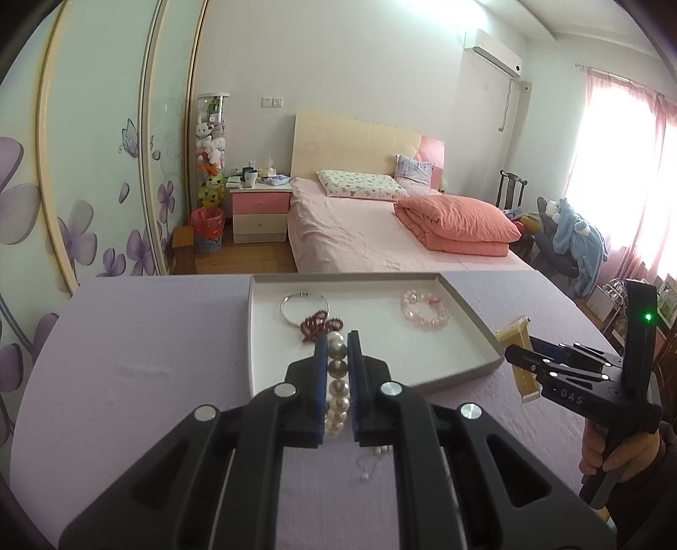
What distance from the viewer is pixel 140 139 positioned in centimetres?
89.1

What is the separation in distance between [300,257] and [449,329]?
4.040 feet

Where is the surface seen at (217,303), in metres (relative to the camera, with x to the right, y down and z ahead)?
(-0.175, 0.040, 0.350)

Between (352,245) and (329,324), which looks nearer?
(329,324)

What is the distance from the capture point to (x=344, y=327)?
0.351 m

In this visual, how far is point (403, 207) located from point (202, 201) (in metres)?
1.531

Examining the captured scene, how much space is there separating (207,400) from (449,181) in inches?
117.16

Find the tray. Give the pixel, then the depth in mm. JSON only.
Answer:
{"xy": [474, 315], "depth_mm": 367}

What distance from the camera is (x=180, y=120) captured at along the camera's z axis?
1.400 meters

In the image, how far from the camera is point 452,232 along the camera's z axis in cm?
127.0

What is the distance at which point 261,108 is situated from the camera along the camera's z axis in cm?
172.2

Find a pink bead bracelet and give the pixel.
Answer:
(424, 310)

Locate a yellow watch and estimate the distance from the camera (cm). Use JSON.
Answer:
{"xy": [518, 339], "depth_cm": 19.9}

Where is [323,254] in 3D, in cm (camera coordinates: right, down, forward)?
(-6.5, -10.3, 119.9)

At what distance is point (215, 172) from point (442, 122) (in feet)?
7.230

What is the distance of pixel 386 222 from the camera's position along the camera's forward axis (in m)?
1.571

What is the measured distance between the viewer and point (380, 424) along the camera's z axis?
0.203 ft

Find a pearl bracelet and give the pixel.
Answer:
(337, 383)

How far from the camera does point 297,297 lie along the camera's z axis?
385 mm

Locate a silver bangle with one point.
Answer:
[304, 308]

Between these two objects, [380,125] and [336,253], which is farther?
[380,125]

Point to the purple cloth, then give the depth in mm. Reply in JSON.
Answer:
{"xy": [148, 364], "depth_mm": 239}

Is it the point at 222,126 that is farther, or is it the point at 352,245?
the point at 222,126
